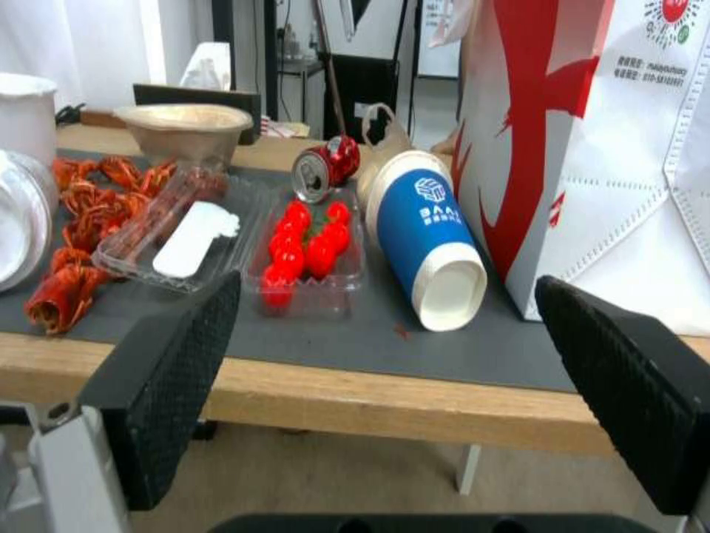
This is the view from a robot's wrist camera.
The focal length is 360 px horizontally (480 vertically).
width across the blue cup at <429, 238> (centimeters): 7.4
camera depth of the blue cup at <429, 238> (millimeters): 280
